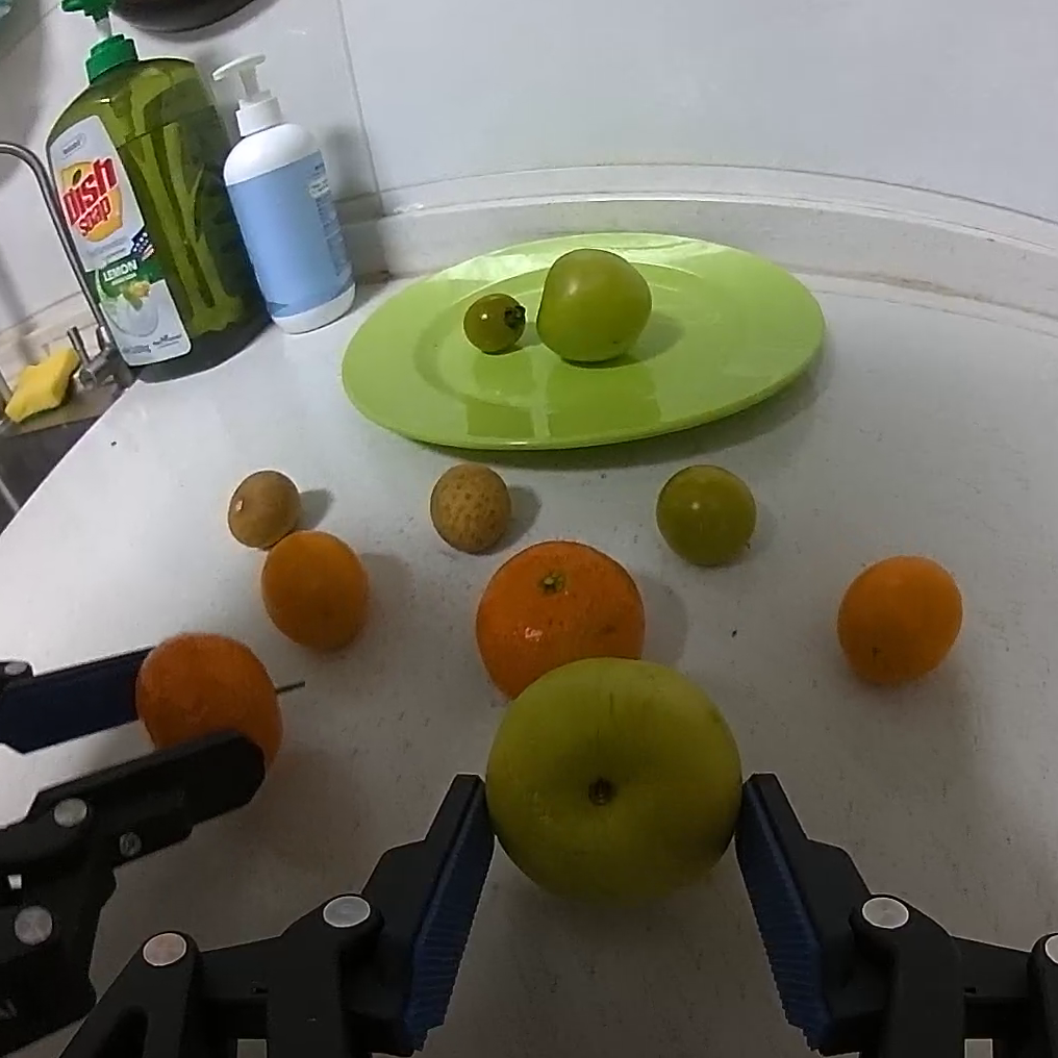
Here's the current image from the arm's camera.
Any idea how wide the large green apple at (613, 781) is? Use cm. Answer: Looks like 4.4cm.
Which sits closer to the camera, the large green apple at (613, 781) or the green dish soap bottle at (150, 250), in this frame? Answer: Closer: the large green apple
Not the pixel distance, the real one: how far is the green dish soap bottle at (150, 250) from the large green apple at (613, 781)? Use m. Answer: Roughly 0.395m in a straight line.
